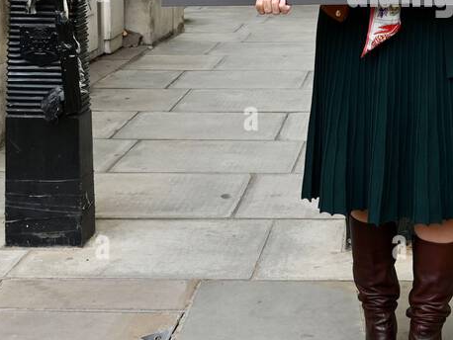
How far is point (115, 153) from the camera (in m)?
6.75
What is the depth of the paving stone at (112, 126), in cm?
759.4
